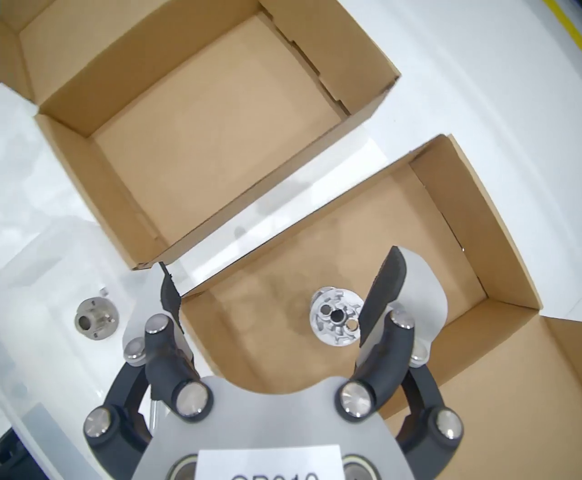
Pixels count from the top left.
Query: How far is the round flange located at (96, 320) from where the picture was taken (cm)? Format: JSON
Result: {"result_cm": 26.2}
Query: Please report how much more distance separates the camera from the spot at (415, 189) than from the finned metal cylinder located at (336, 317). [cm] Format: JSON
Result: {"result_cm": 3.7}
Query: distance from camera to the spot at (340, 57) (cm)? Format: JSON
Result: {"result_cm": 22.2}
Query: Does the gap between the lens and the spot at (429, 209) exceed 64 centimeters? Format: JSON
Result: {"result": false}
Query: Please tell me the depth of the spot at (96, 59) as seen from the camera. [cm] Format: JSON
Result: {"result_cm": 20.7}
Query: Compute the norm of the vector from the spot at (417, 229) to the finned metal cylinder located at (336, 317). [cm] Format: JSON
Result: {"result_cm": 15.0}
